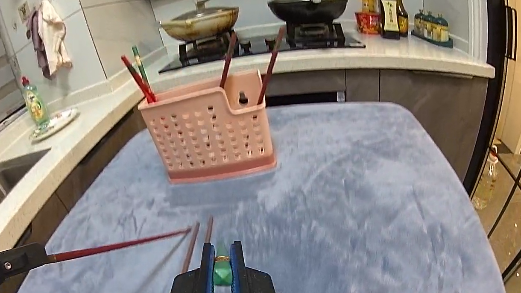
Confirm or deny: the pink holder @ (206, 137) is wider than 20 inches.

Nope.

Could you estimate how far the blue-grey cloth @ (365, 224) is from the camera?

The camera is 28.5 centimetres from the blue-grey cloth @ (365, 224).

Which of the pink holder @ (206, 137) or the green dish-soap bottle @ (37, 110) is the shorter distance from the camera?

That's the pink holder.

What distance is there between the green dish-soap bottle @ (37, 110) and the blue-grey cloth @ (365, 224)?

My estimate is 115.3 centimetres.

